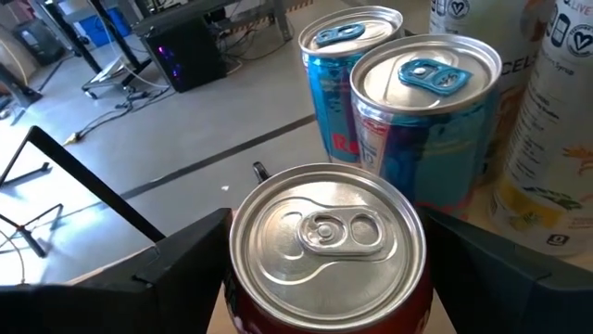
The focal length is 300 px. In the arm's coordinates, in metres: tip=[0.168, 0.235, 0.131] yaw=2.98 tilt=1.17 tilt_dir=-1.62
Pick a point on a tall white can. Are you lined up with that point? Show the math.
Tall white can: pixel (547, 139)
Spot straight below the gripper: (326, 222)
Gap right in the image ≈ 0.098 m
Gap up in the image ≈ 0.038 m
Image right, in the arm's axes = (cos(yaw), sin(yaw)) = (cos(2.98), sin(2.98)) = (-0.987, 0.161)
Image up, in the arm's axes = (-sin(yaw), cos(yaw)) = (-0.161, -0.987)
Move = gap right * image right + gap up * image up = 0.098 * (-0.987, 0.161) + 0.038 * (-0.161, -0.987) = (-0.103, -0.022) m
Goal = tip + move = (0.168, 0.235) + (-0.103, -0.022) = (0.065, 0.213) m
Distance to move = sqrt((-0.103)^2 + (-0.022)^2) = 0.105 m
Lined up (within 0.02 m)? 0.105 >= 0.02, so no
